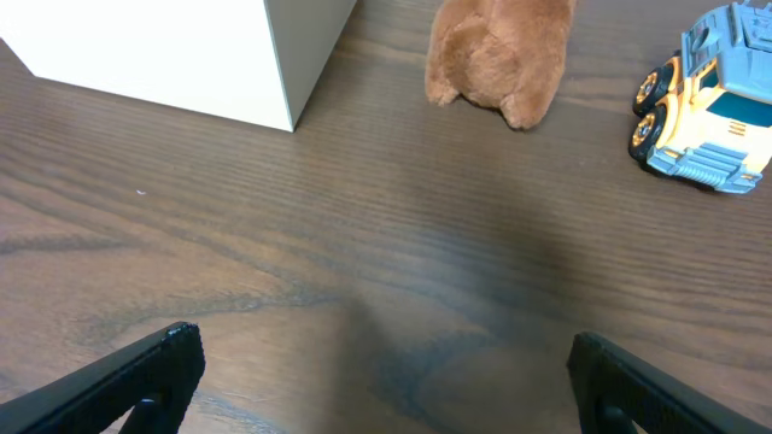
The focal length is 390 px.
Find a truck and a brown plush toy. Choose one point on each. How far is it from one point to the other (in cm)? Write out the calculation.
Truck: pixel (701, 139), depth ≈ 21.2 cm
Brown plush toy: pixel (499, 37), depth ≈ 21.6 cm
Difference in the image plane ≈ 12.3 cm
Depth difference = 21.6 - 21.2 = 0.4 cm
Distance = √(difference in the image plane² + depth difference²) = √(12.3² + 0.4²) = 12.3 cm
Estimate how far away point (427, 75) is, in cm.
26.5
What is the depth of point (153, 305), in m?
0.190
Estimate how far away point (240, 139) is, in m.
0.247
